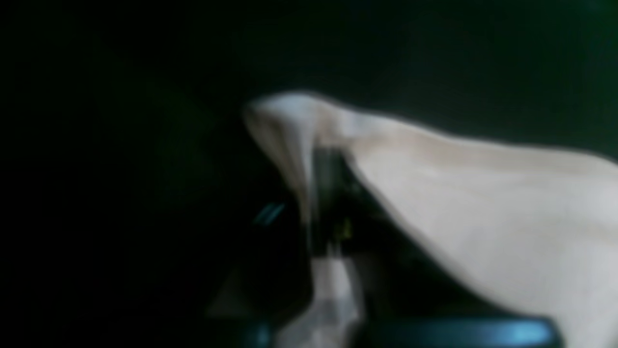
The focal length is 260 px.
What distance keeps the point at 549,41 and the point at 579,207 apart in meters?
0.10

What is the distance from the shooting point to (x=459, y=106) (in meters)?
0.14

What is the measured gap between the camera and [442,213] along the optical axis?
0.470ft

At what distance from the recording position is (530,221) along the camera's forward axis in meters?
0.15

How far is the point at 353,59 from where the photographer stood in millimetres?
131

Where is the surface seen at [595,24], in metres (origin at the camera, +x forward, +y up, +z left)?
(0.169, 0.101, -0.187)

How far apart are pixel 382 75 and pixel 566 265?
0.16 meters

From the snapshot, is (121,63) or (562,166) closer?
(121,63)

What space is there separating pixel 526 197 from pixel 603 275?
0.07m

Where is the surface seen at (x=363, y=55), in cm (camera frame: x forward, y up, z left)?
(13.2, 6.1, -2.5)

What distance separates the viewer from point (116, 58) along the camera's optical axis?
101 mm

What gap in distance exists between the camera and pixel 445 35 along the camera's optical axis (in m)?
0.14

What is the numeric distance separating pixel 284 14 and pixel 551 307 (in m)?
0.22

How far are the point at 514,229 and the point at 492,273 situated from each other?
0.03 meters

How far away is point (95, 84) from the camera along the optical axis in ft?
0.33

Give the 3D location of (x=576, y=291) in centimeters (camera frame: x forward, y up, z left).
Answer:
(15.5, -6.9, -15.8)

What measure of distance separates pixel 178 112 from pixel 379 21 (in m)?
0.11

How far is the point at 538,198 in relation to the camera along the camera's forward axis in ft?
0.49

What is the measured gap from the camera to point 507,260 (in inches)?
5.90

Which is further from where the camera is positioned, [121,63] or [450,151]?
[450,151]
